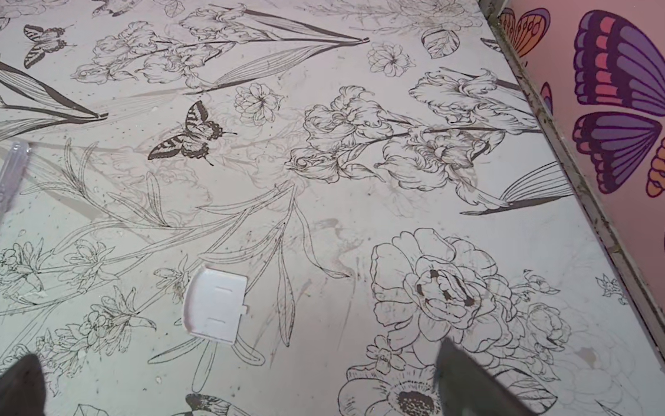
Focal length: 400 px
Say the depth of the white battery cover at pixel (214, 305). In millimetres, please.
About 304 millimeters.
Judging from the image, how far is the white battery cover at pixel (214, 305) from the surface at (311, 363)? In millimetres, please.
About 79 millimeters.
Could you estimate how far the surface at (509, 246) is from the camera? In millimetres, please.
About 382 millimeters.
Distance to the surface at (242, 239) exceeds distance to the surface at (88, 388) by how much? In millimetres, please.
About 79 millimeters.
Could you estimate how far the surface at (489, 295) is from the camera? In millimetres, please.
About 354 millimeters.
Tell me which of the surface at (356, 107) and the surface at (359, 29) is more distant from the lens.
The surface at (359, 29).
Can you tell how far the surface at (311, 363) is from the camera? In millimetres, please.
About 301 millimeters.
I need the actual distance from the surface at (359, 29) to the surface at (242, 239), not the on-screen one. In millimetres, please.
About 332 millimeters.
